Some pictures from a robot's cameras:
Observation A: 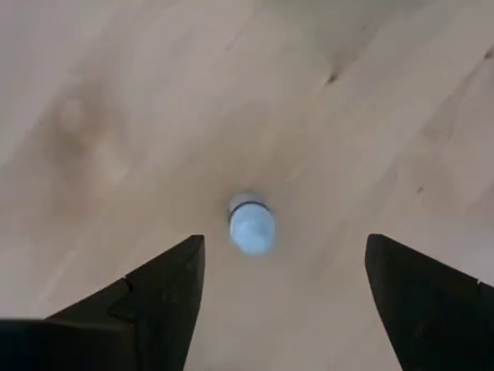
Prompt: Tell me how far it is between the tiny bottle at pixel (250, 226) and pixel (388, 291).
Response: I'd say 6 centimeters.

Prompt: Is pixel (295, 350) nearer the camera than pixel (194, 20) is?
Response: No

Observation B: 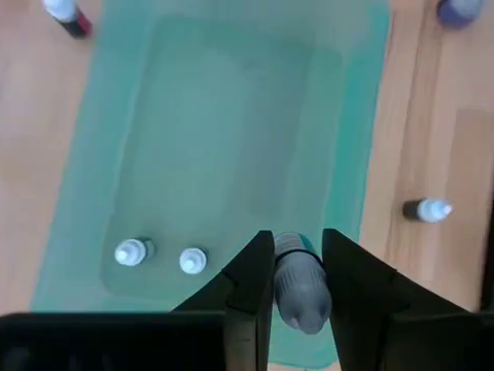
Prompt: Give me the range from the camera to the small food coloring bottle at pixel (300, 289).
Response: 8 centimeters from the camera.

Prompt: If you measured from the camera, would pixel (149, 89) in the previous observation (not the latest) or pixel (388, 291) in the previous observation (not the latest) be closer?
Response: That's pixel (388, 291) in the previous observation (not the latest).

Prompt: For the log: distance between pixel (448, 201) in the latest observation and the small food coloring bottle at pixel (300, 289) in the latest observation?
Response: My estimate is 25 centimeters.

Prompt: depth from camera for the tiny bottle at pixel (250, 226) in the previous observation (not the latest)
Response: The depth is 14 centimeters.

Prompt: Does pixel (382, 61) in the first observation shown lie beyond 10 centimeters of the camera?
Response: Yes

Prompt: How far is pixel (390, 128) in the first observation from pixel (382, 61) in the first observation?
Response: Around 3 centimeters, point to point.

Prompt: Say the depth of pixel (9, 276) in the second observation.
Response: 25 centimeters or so.

